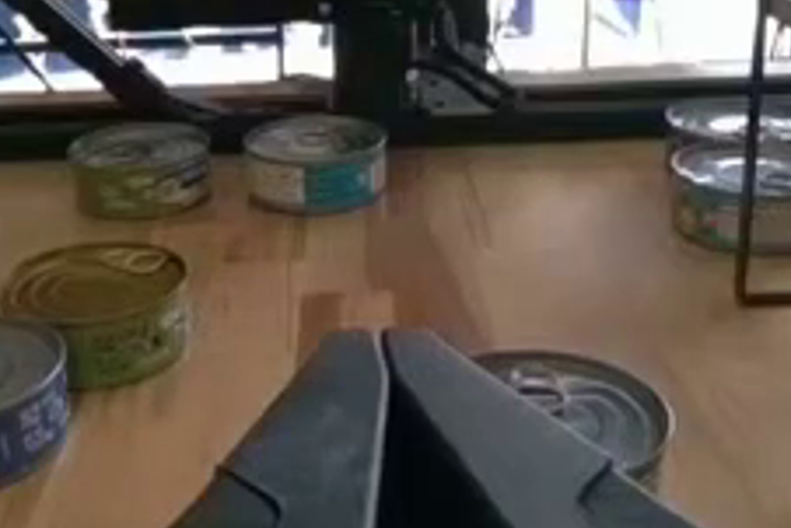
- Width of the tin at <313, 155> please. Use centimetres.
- 8.1 cm
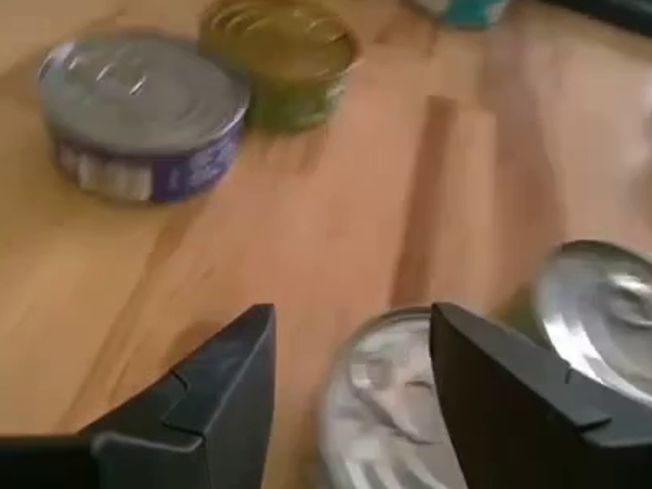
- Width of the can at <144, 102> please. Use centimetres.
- 7.7 cm
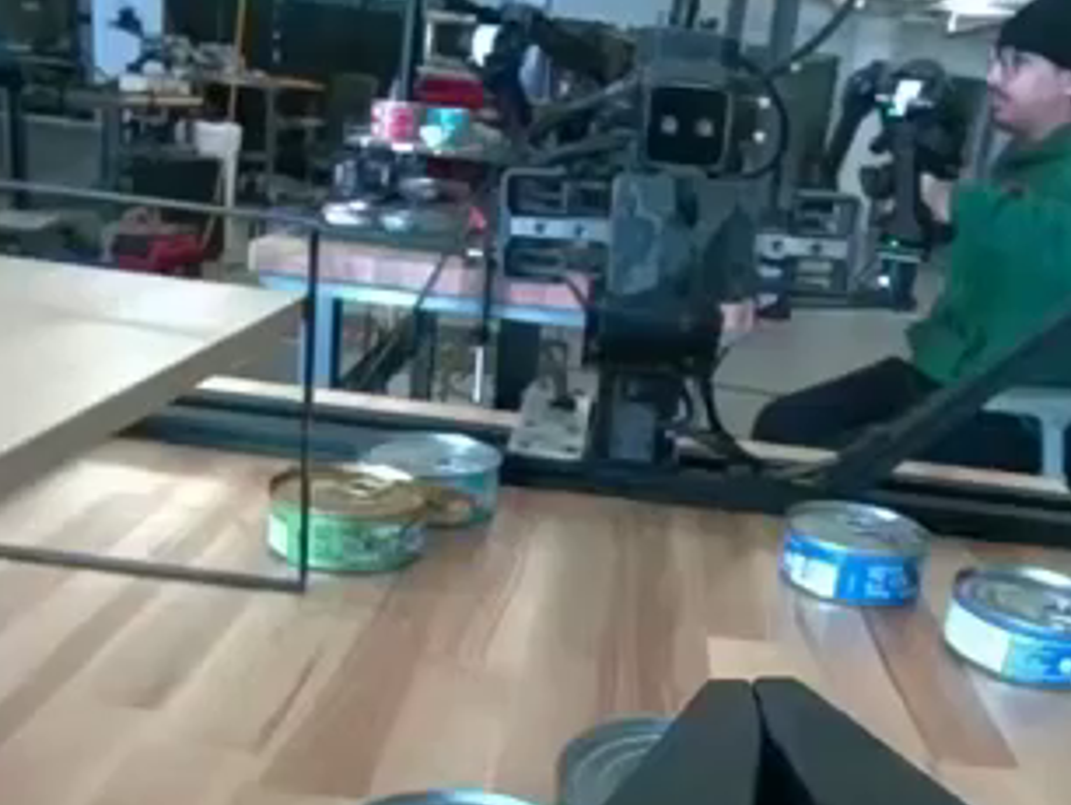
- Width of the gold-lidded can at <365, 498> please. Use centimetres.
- 7.8 cm
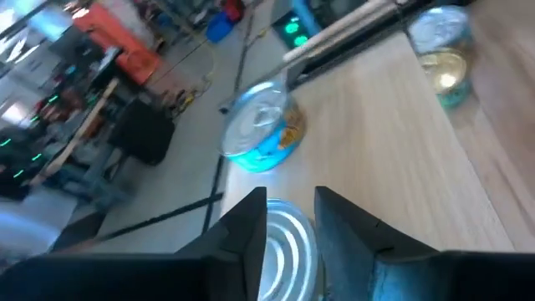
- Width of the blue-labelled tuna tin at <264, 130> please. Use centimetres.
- 7.4 cm
